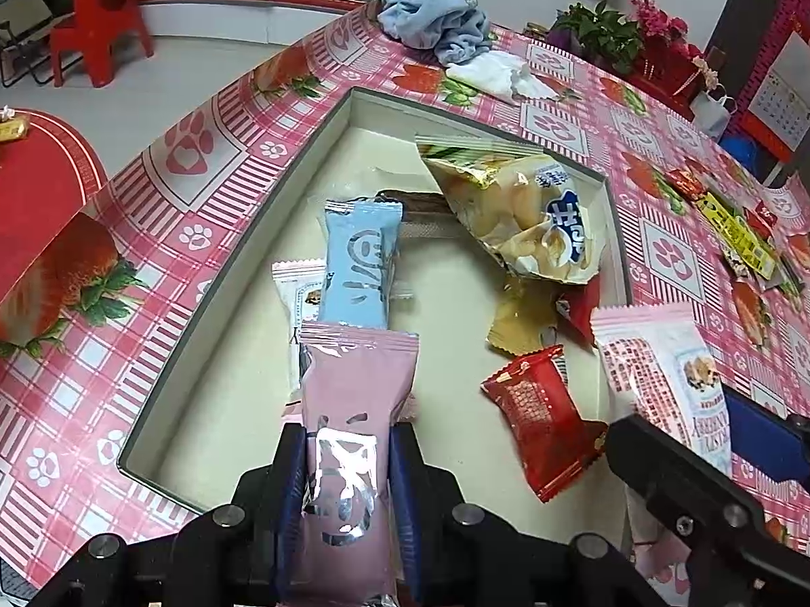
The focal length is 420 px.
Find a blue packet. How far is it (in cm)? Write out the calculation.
Position in the image: (361, 231)
Endpoints: (326, 260), (392, 266)
Apparent size = √((392 − 326)² + (266 − 260)²) = 66 px
True size ≈ 2.9 cm
Depth = focal length × true size / apparent size = 420 × 2.9 / 66 = 18.5 cm
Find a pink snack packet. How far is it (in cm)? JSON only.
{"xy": [357, 381], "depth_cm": 12.7}
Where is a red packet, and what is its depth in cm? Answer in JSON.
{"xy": [557, 442], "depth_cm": 16.1}
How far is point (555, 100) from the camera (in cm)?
39.1
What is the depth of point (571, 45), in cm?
110.6
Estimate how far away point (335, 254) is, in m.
0.175
